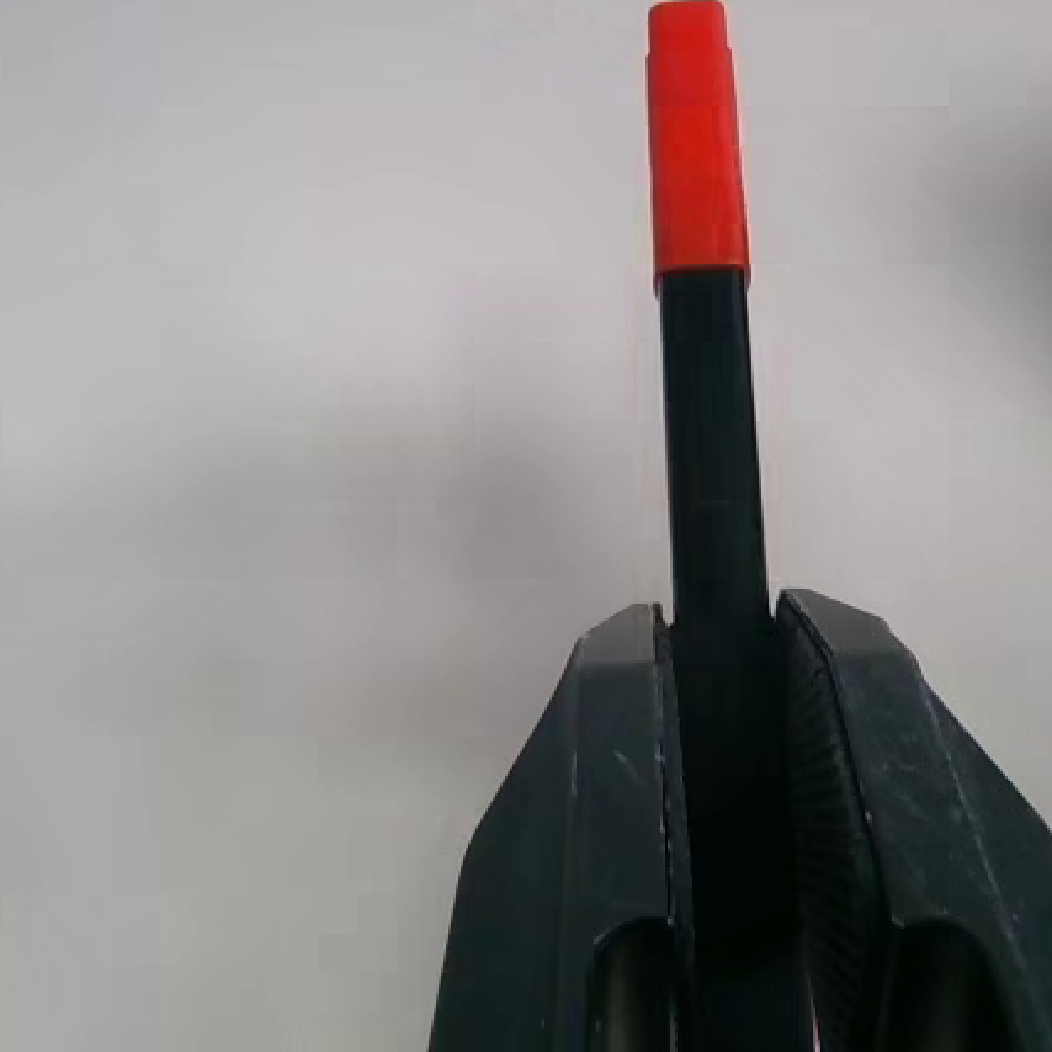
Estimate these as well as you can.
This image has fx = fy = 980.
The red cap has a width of 1.1 cm.
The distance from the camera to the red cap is 11.2 cm.
